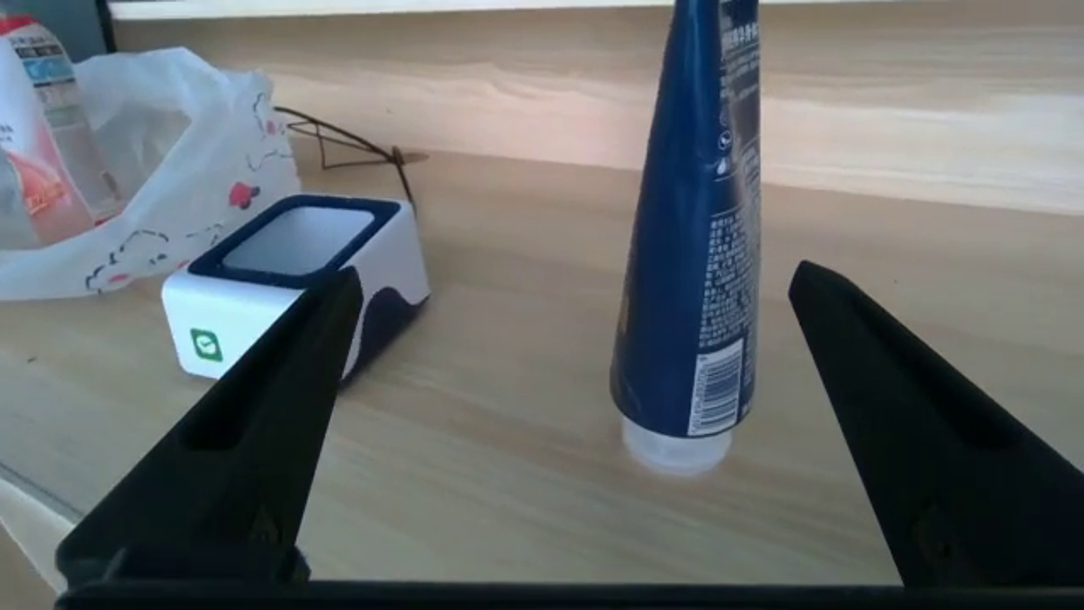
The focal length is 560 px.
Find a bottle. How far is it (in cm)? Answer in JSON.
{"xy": [683, 371], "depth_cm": 19.1}
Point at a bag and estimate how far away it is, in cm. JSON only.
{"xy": [221, 163], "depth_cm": 42.6}
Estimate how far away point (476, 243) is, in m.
0.449
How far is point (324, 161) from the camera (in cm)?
65.8
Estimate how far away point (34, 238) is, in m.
0.457
